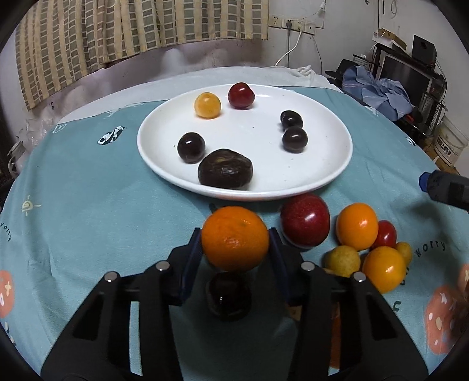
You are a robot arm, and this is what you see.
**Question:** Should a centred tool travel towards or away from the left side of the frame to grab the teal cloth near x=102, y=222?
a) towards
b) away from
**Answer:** a)

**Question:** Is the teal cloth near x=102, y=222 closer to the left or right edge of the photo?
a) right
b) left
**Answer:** b)

